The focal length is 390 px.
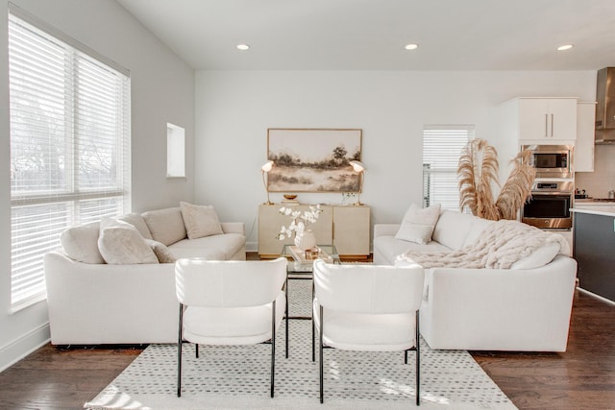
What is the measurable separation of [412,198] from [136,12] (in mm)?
4401

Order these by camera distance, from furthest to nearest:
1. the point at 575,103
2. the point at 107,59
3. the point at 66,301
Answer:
1. the point at 575,103
2. the point at 107,59
3. the point at 66,301

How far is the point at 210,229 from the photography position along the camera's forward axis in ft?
15.6

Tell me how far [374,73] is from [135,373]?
5136 millimetres

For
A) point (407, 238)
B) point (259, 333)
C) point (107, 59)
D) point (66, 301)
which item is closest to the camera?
point (259, 333)

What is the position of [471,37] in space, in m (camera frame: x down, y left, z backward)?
(-1.94, -1.90, -4.46)

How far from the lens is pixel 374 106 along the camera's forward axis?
234 inches

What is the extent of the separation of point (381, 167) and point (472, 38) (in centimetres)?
218

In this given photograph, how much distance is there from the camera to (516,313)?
2568 millimetres

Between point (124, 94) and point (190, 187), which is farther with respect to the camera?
point (190, 187)

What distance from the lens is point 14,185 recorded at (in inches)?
99.1

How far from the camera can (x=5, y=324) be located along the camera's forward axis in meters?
2.40

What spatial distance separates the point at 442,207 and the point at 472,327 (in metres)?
3.88

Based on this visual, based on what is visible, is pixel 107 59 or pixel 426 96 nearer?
pixel 107 59

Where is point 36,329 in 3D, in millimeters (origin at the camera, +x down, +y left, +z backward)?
(867, 1877, -2674)

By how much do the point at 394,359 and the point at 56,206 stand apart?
2735 millimetres

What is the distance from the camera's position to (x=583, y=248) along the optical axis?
13.5 ft

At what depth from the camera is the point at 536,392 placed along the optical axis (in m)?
2.17

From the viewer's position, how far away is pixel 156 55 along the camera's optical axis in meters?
4.56

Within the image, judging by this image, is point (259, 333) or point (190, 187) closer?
point (259, 333)

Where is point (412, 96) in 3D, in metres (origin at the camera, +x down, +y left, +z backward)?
(-1.67, -1.62, -5.94)

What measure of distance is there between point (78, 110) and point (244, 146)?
9.79 feet

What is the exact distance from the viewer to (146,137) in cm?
434
